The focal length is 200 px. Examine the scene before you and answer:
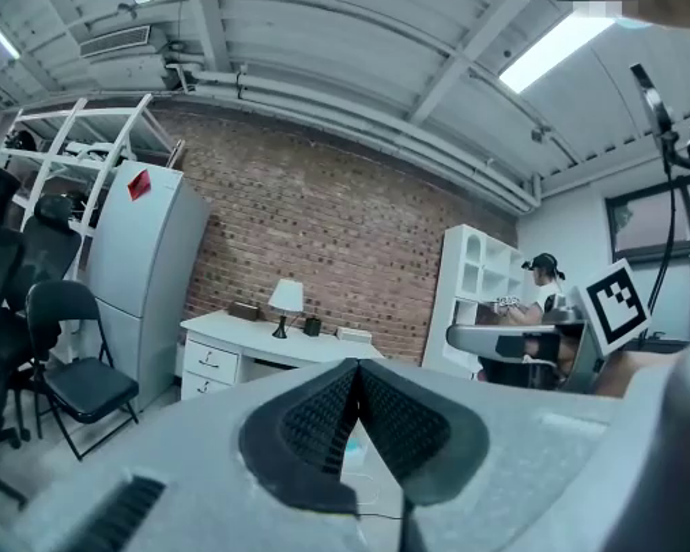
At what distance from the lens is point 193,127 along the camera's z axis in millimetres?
1469

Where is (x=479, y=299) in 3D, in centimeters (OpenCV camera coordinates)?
(122.4, 23.6, 166.5)

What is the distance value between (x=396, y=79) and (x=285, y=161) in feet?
4.16

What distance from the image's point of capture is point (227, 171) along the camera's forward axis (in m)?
1.55

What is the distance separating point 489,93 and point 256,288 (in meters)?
2.60

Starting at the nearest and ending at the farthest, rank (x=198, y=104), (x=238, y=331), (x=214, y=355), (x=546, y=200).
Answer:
(x=214, y=355) < (x=238, y=331) < (x=198, y=104) < (x=546, y=200)

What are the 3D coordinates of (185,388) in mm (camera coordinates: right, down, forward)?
(-912, 655, 956)

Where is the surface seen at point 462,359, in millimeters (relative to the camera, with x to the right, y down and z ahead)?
(916, 682, 1444)

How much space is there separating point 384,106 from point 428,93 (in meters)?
0.56

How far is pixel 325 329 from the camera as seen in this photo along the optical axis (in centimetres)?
170.1

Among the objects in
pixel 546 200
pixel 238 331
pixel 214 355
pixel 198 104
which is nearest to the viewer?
pixel 214 355

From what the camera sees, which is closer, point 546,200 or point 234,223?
point 234,223

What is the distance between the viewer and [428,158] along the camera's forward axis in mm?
1813

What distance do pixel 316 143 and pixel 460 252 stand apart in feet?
5.57

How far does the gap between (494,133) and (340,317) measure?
246.9cm

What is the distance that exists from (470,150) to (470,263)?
4.634 feet

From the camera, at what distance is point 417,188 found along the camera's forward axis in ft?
6.43

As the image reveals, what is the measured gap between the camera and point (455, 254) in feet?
5.68

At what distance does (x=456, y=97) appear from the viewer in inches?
52.36

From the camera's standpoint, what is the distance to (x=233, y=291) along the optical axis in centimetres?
154.6

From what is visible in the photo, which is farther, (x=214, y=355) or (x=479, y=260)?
(x=479, y=260)

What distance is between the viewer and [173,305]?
1242 mm

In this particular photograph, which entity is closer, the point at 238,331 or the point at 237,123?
the point at 238,331
